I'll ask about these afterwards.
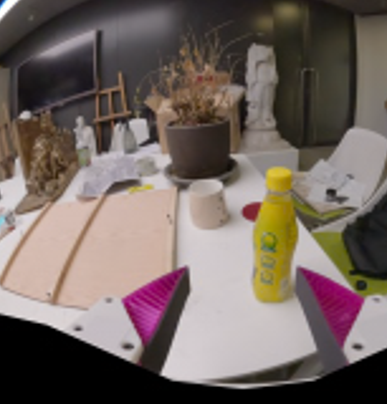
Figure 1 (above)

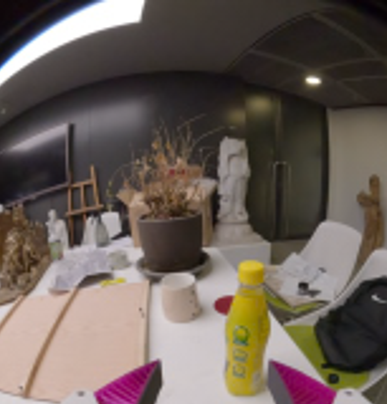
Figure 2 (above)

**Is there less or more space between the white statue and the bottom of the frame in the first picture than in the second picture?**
more

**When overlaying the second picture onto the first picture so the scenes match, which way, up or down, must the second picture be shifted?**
up

